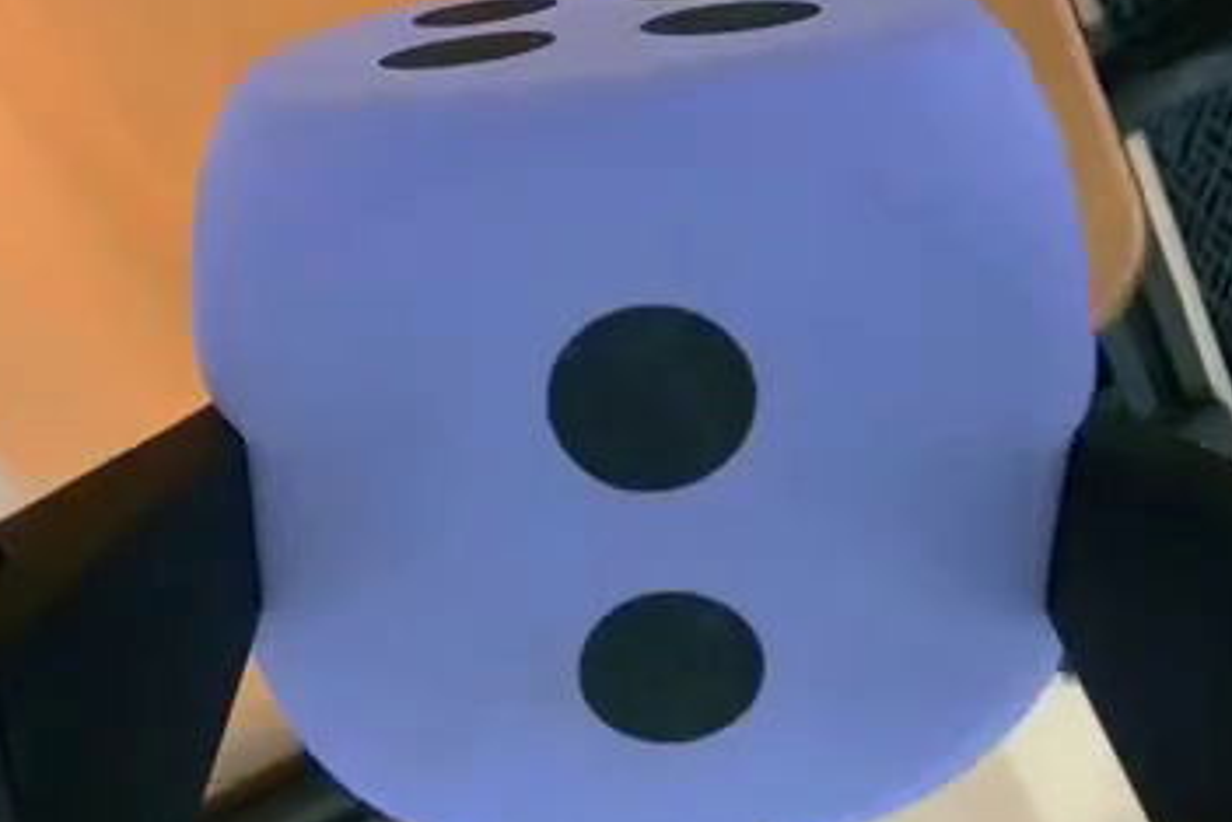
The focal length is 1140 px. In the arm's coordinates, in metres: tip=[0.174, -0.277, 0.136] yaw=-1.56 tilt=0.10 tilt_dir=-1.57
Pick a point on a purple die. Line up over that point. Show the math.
Purple die: pixel (635, 397)
Spot straight below the gripper: (643, 438)
Error right in the image: about -0.004 m
Error up in the image: about 0.012 m
Image right, in the arm's axes = (cos(yaw), sin(yaw)) = (cos(-1.56), sin(-1.56)) = (0.011, -1.000)
Image up, in the arm's axes = (-sin(yaw), cos(yaw)) = (1.000, 0.011)
Move = error right * image right + error up * image up = -0.004 * (0.011, -1.000) + 0.012 * (1.000, 0.011) = (0.012, 0.004) m
Target = tip + move = (0.174, -0.277) + (0.012, 0.004) = (0.186, -0.273) m
Distance to move = sqrt(0.012^2 + 0.004^2) = 0.013 m
Lined up before the move (within 0.02 m)? 0.013 < 0.02, so yes
